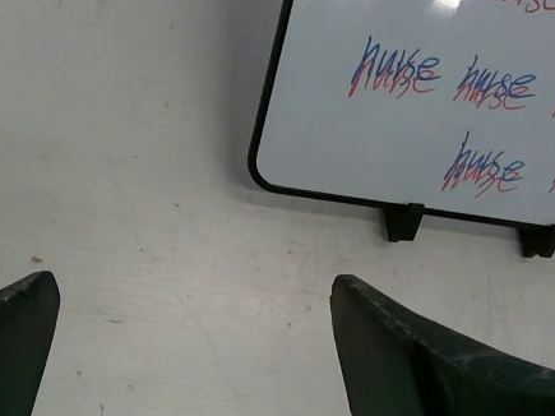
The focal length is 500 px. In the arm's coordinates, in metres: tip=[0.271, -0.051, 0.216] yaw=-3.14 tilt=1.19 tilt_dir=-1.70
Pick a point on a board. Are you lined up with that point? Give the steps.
Board: at (447, 73)
Spot straight below the gripper: (109, 333)
Offset right in the image ≈ 0.216 m
Offset up in the image ≈ 0.183 m
Image right, in the arm's axes = (cos(yaw), sin(yaw)) = (cos(-3.14), sin(-3.14)) = (-1.000, -0.002)
Image up, in the arm's axes = (-sin(yaw), cos(yaw)) = (0.002, -1.000)
Move = offset right × image right + offset up × image up = 0.216 × (-1.000, -0.002) + 0.183 × (0.002, -1.000) = (-0.216, -0.183) m
Target = tip + move = (0.271, -0.051) + (-0.216, -0.183) = (0.055, -0.234) m
Distance to move = √((-0.216)² + (-0.183)²) = 0.283 m
Lined up (within 0.02 m)? 0.283 ≥ 0.02, so no
